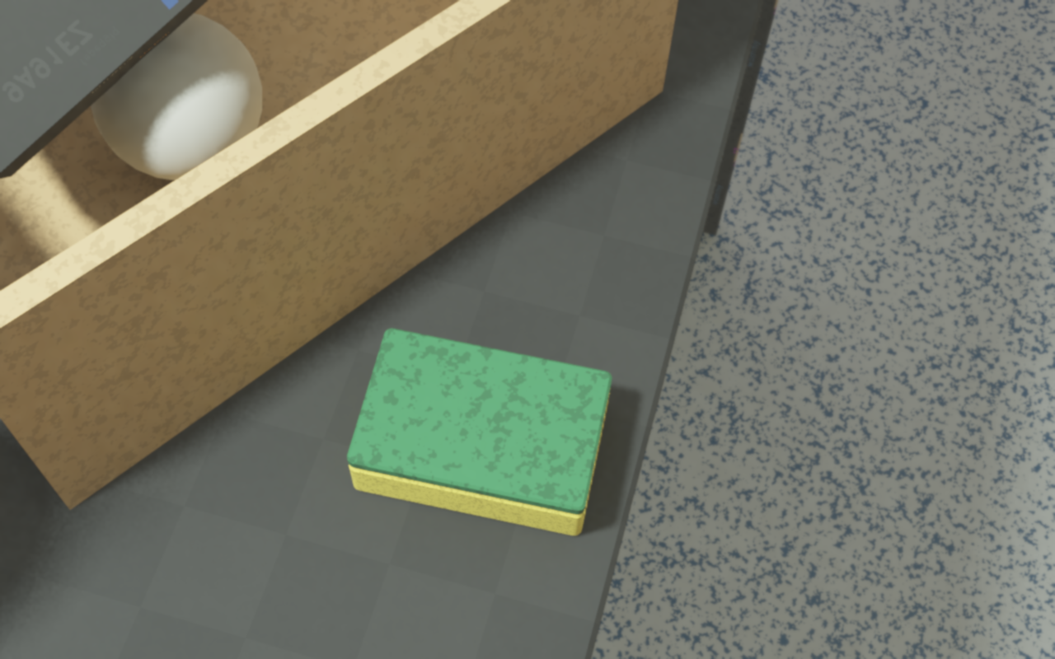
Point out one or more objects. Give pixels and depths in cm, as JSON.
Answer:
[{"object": "ball", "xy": [182, 101], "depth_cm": 50.7}]

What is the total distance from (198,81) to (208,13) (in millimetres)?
106

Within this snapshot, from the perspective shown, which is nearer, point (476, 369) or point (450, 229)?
point (476, 369)

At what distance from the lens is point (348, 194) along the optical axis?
47.1 cm

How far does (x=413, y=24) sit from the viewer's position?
1.975 feet

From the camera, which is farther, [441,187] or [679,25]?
[679,25]

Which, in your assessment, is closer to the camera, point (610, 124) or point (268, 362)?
point (268, 362)

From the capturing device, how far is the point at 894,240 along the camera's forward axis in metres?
1.633

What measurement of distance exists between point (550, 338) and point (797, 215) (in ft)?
3.843

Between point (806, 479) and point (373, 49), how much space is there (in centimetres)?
100.3

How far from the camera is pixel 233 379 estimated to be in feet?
1.663

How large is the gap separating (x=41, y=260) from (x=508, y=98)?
19.9 centimetres

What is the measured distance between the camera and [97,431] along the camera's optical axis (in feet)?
1.531

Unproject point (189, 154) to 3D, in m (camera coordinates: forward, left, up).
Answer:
(0.520, 0.130, 0.068)

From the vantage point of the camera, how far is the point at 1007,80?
5.763ft

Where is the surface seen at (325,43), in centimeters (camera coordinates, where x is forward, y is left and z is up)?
(59.6, 9.0, 12.7)

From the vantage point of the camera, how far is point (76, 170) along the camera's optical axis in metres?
0.560

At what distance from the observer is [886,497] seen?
1.470m
